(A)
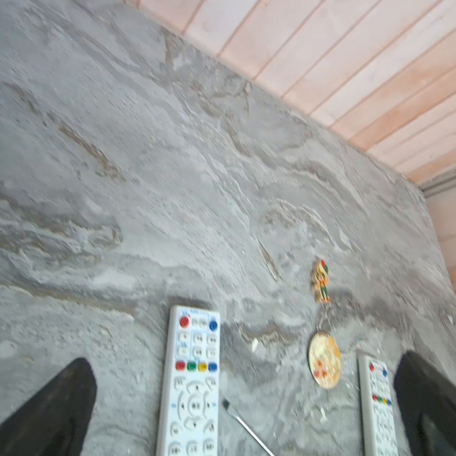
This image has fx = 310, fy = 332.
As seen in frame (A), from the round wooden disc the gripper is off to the left.
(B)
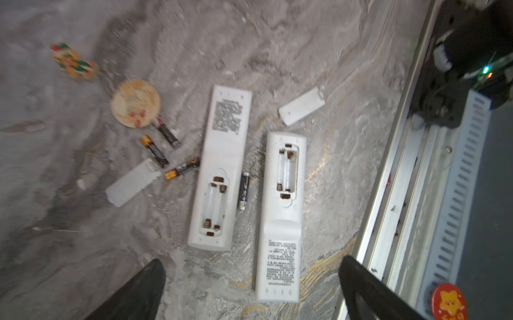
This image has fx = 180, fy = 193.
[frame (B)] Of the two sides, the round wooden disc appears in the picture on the left.
